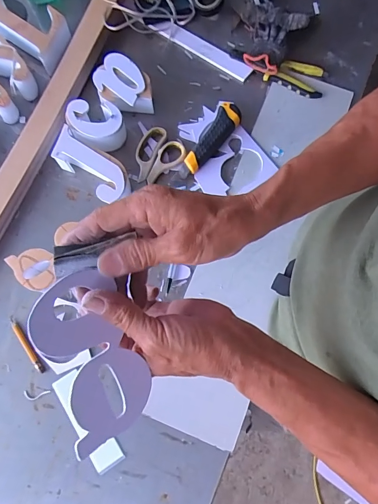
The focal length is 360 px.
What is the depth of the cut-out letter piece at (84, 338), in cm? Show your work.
Opposite edges: (61, 278), (123, 432)
True span ≈ 12.6 cm
Apparent span = √((123 − 61)² + (432 − 278)²) = 166 px
Distance from the camera = focal length × true span ÷ apparent span = 360 × 12.6 ÷ 166 = 27.3 cm
